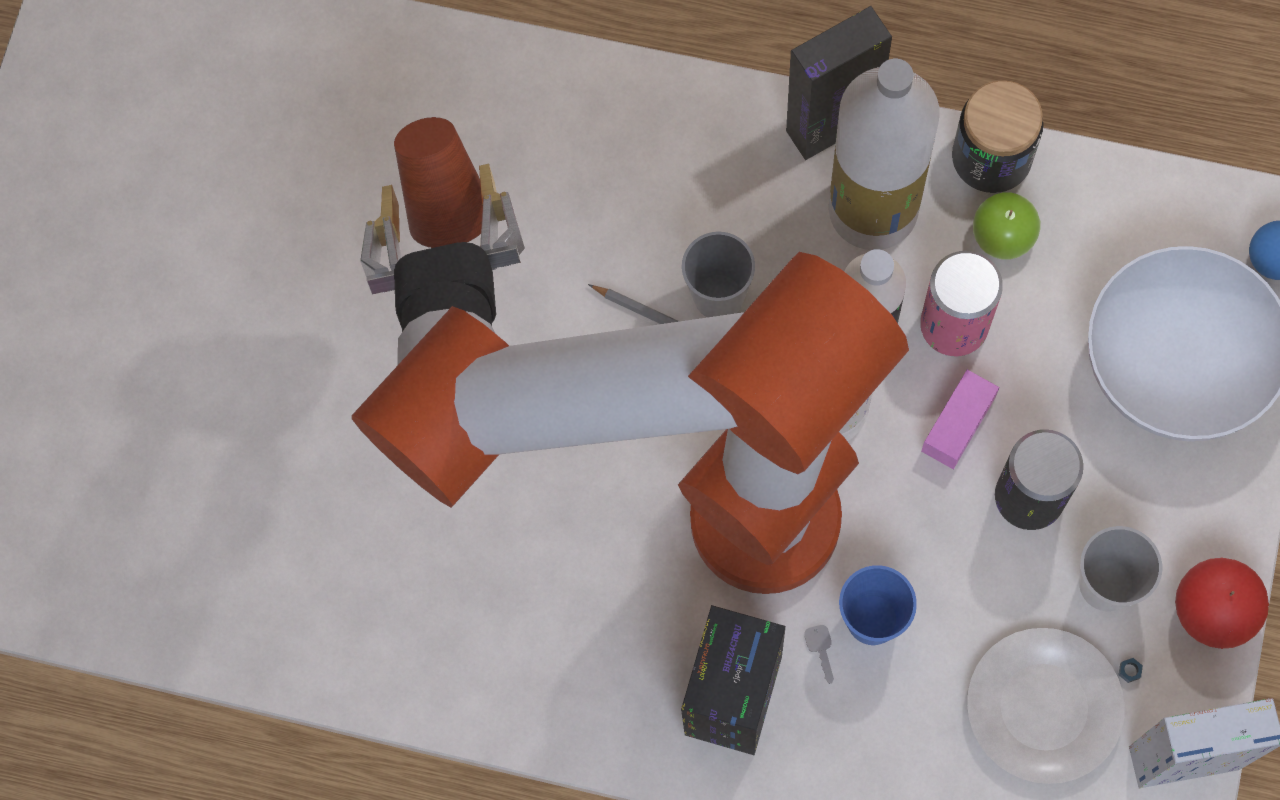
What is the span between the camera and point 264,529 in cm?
215.4

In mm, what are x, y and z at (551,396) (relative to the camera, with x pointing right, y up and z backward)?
(-65, 3, -1679)

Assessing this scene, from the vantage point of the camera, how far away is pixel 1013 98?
2.136 meters

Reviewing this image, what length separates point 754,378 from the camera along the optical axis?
1556 millimetres

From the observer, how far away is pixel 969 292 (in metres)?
2.065

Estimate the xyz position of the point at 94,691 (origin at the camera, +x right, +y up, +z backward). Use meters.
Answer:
(-0.716, -0.383, -2.979)

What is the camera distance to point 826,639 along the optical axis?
2.101m

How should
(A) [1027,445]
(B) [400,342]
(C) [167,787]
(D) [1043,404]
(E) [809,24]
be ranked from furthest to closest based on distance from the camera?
(E) [809,24] > (C) [167,787] > (D) [1043,404] > (A) [1027,445] > (B) [400,342]

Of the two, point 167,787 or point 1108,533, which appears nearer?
point 1108,533

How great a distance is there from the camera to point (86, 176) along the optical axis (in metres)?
2.264

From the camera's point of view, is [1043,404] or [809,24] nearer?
[1043,404]

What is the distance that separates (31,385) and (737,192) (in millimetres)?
713

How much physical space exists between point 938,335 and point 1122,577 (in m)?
0.282

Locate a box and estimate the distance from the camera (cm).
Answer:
[732, 680], 193.5 cm

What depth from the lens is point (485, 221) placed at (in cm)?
191.1

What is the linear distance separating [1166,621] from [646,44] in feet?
4.604

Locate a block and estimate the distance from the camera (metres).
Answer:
(960, 419), 2.122 metres

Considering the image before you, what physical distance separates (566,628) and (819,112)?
1.771 feet

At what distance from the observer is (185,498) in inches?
85.26
